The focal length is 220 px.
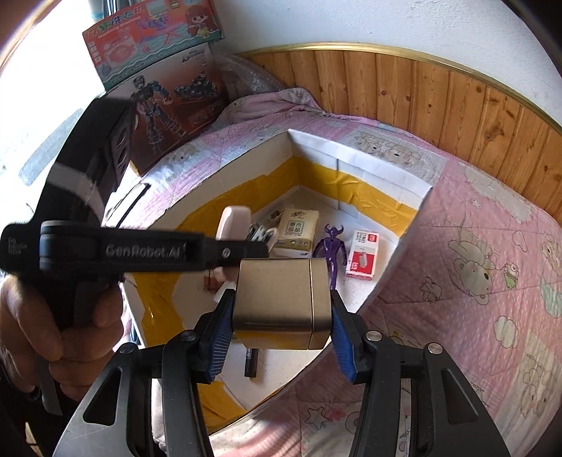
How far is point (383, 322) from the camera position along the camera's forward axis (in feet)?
0.746

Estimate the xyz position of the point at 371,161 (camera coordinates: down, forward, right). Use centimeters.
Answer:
(-8.9, 22.4, 10.5)

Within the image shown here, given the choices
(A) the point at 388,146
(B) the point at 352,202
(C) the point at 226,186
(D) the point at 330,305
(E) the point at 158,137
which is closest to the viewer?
(D) the point at 330,305

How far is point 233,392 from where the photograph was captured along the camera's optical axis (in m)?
0.208

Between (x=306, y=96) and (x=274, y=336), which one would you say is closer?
(x=274, y=336)

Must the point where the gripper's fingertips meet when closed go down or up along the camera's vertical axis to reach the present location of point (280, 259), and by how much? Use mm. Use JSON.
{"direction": "up", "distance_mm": 24}

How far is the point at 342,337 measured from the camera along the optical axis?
0.081 meters

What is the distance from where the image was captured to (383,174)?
221 millimetres

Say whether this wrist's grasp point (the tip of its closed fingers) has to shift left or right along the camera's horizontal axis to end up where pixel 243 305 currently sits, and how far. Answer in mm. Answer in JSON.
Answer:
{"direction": "left", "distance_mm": 20}

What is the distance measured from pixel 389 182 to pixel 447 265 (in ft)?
0.517

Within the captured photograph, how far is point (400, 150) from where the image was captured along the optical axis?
41.2 cm

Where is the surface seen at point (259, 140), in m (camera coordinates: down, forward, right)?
(-0.264, 0.540, -0.057)

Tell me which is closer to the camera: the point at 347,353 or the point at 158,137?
the point at 347,353

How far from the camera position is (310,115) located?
0.581 metres

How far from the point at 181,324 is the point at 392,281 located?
296mm

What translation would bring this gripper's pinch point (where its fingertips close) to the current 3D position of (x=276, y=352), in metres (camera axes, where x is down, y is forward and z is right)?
(0.099, 0.104, -0.006)

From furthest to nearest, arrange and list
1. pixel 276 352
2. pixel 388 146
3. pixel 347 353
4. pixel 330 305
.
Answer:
1. pixel 388 146
2. pixel 276 352
3. pixel 330 305
4. pixel 347 353

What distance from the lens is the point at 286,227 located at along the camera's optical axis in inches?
12.14

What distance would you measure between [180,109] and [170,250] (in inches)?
29.49

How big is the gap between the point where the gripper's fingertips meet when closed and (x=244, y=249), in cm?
4.0

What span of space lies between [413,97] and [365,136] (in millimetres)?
172

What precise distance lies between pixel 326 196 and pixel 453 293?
0.811 ft

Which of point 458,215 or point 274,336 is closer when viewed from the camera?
point 274,336

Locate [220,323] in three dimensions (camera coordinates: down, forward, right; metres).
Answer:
(0.038, 0.088, -0.027)

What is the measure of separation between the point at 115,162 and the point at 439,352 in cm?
19.7

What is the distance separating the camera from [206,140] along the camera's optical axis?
590 millimetres

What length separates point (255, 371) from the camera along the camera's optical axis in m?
0.216
